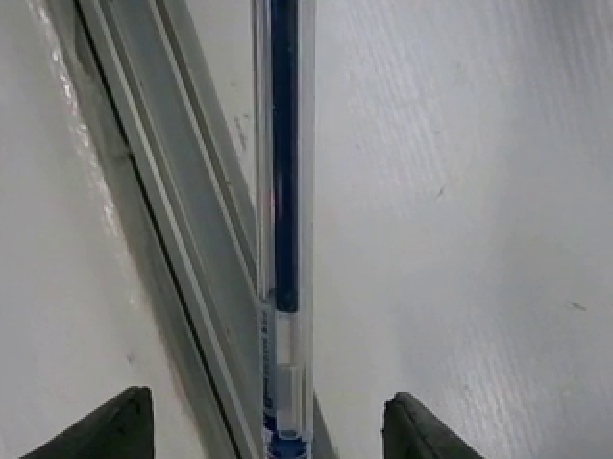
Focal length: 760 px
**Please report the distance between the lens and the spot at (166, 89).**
Around 13.1 in.

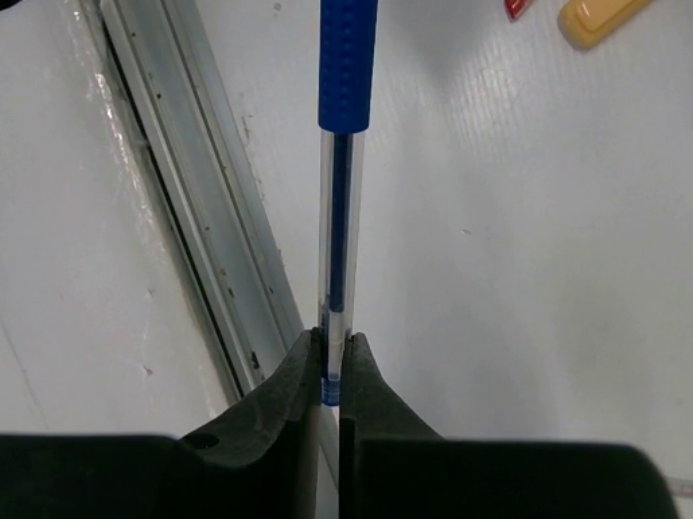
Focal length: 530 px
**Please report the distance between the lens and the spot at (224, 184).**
Around 13.0 in.

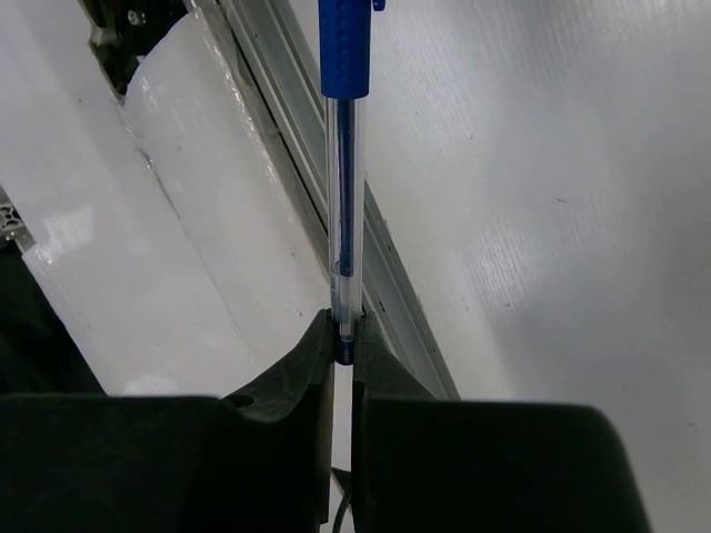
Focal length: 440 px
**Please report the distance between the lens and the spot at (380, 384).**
Around 3.3 in.

